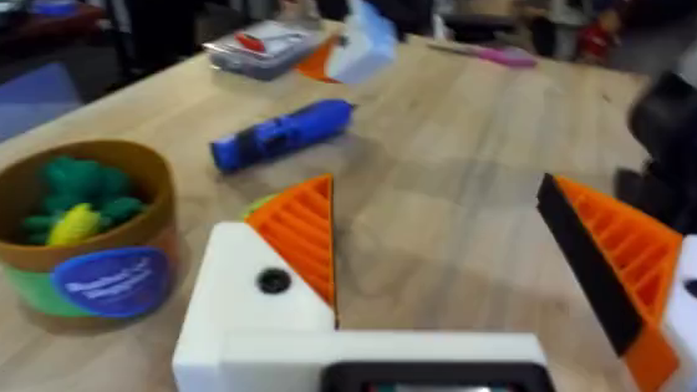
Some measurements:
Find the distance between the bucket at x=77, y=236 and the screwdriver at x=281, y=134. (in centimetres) 28.0
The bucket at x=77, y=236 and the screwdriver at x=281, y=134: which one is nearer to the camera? bucket
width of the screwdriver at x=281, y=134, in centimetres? 4.8
